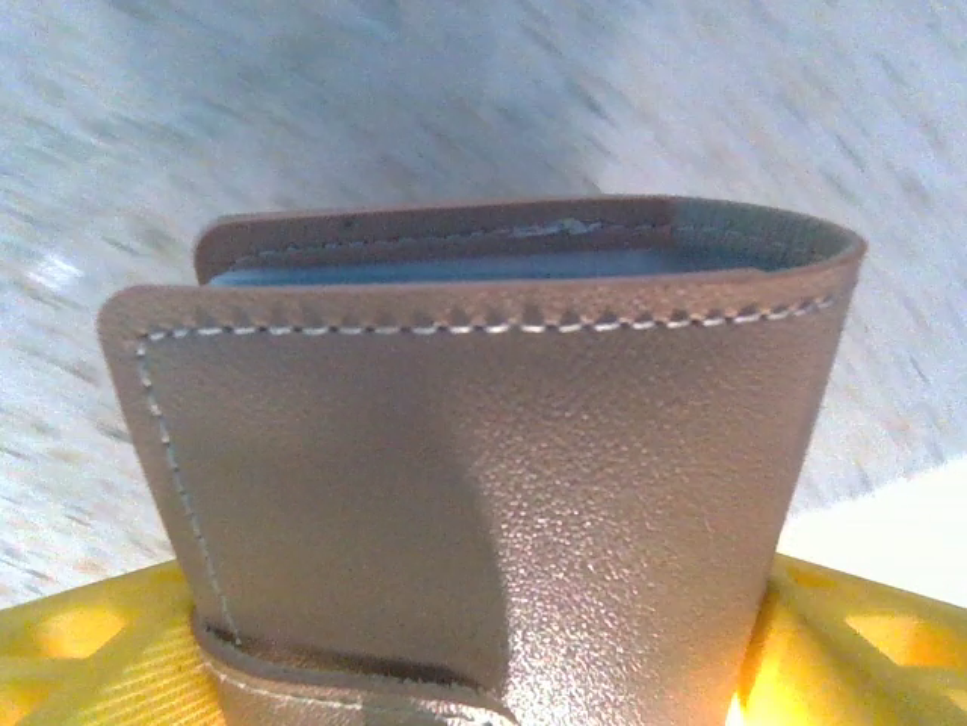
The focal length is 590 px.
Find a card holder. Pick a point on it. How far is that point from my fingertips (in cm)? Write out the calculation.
Where the fingertips would meet: at (491, 578), depth: about 9.3 cm
Card holder: at (497, 498), depth: about 6.1 cm
Ahead = object depth - fingertip depth = 6.1 - 9.3 = -3.2 cm
Right of the fingertips: about 0.0 cm
Down from the fingertips: about -2.0 cm
Distance = sqrt(ahead^2 + right^2 + down^2) = sqrt((-3.2)^2 + 0.0^2 + (-2.0)^2) = 3.8 cm
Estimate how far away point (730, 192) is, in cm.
10.2
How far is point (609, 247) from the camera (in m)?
0.069
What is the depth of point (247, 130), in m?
0.088
